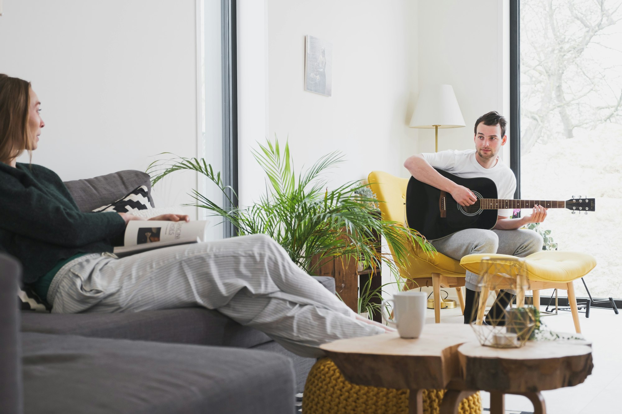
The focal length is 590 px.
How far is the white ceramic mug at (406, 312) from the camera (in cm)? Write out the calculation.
Opposite edges: (403, 291), (403, 338)
Real span ~ 10.1 cm
Span in the image = 338 - 291 = 47 px
Depth = focal length * real span / span in the image = 590 * 10.1 / 47 = 126.8 cm
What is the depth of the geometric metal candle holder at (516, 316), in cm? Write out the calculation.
Opposite edges: (506, 257), (506, 348)
Real span ~ 19.0 cm
Span in the image = 348 - 257 = 91 px
Depth = focal length * real span / span in the image = 590 * 19.0 / 91 = 123.2 cm
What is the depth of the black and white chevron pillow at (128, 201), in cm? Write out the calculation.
Opposite edges: (92, 211), (148, 197)
Real span ~ 20.1 cm
Span in the image = sqrt((148 - 92)**2 + (211 - 197)**2) = 58 px
Depth = focal length * real span / span in the image = 590 * 20.1 / 58 = 204.5 cm
